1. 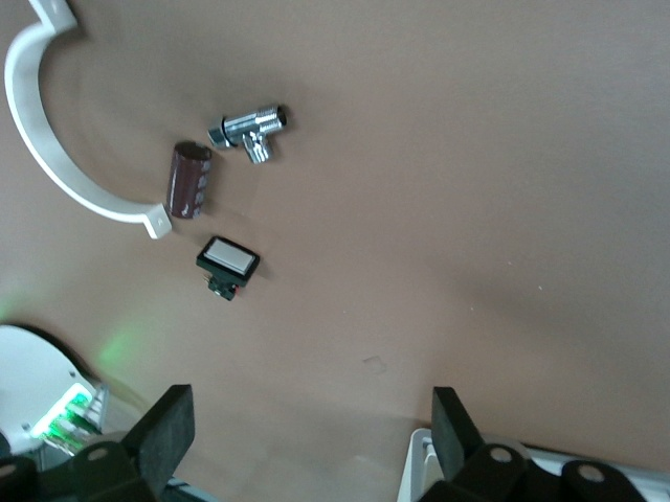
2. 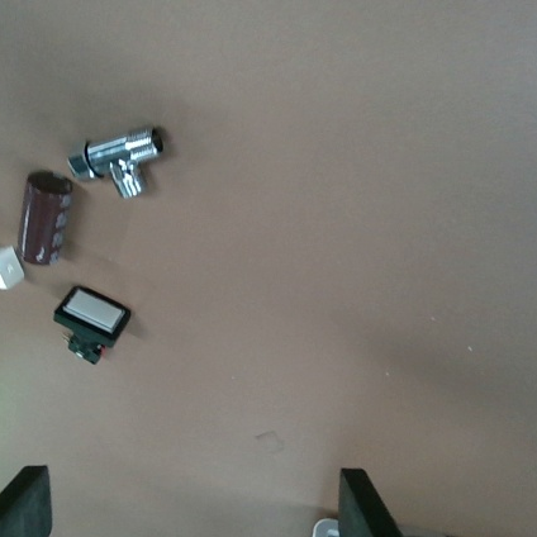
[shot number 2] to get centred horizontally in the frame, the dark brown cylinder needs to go right.
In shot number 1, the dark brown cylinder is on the left.
